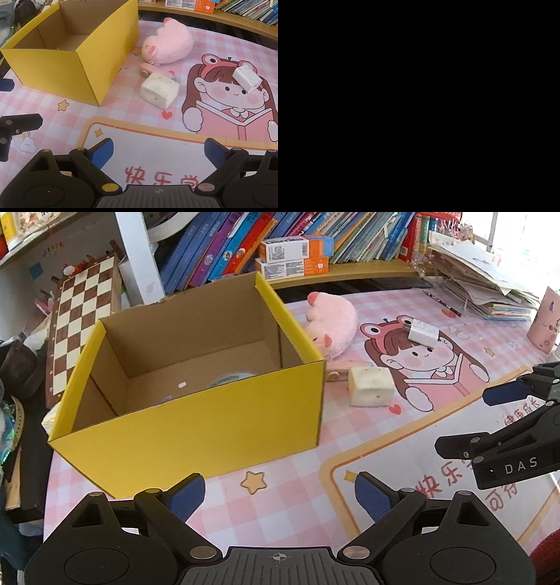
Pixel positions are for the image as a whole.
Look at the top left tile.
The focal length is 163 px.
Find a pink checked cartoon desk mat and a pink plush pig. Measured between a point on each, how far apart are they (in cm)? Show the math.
Pink checked cartoon desk mat: pixel (141, 113), depth ≈ 26.3 cm
Pink plush pig: pixel (168, 44), depth ≈ 28.9 cm
Difference across the image ≈ 13.3 cm
Depth difference = 28.9 − 26.3 = 2.6 cm
Straight-line distance = √(difference across the image² + depth difference²) = √(13.3² + 2.6²) = 13.6 cm
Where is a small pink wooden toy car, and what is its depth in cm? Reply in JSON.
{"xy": [151, 70], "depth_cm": 28.9}
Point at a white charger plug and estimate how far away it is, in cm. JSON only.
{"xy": [247, 78], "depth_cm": 28.2}
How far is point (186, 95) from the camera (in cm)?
28.7
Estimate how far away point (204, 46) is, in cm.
37.8
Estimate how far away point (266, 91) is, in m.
0.300
